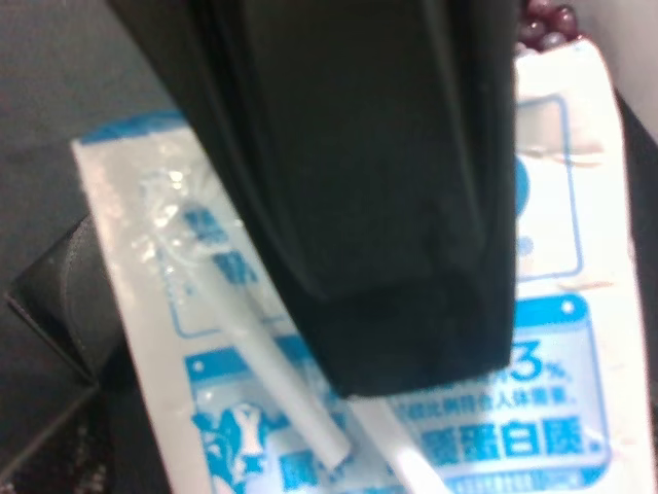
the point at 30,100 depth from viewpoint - 34 cm
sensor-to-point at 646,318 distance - 40 cm
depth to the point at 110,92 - 35 cm
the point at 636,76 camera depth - 47 cm
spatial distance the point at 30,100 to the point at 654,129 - 42 cm
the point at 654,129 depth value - 47 cm
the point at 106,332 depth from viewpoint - 30 cm
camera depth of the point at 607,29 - 47 cm
